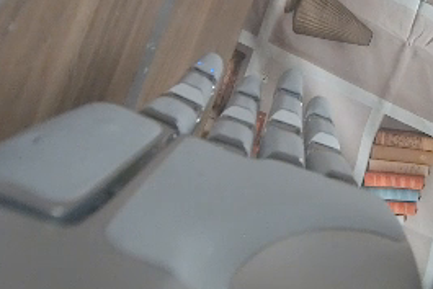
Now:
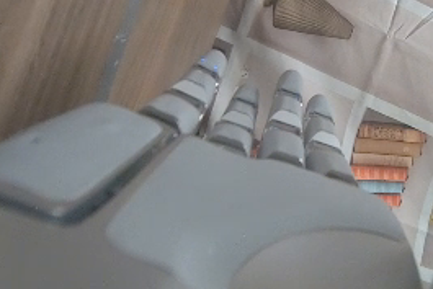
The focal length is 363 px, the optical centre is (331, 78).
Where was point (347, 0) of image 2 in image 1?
[367, 7]
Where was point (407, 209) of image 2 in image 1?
[422, 218]
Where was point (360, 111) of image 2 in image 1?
[377, 118]
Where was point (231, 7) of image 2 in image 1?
[252, 12]
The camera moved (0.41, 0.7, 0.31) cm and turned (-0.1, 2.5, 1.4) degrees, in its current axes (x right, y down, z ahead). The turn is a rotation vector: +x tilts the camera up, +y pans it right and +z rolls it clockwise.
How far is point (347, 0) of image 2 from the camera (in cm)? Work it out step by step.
In image 1: (367, 7)
Lens distortion: small, but non-square pixels can throw off triangulation
Estimated depth ~ 54.1 cm
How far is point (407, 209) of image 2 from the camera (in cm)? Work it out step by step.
In image 1: (422, 218)
Lens distortion: small, but non-square pixels can throw off triangulation
Estimated depth ~ 57.1 cm
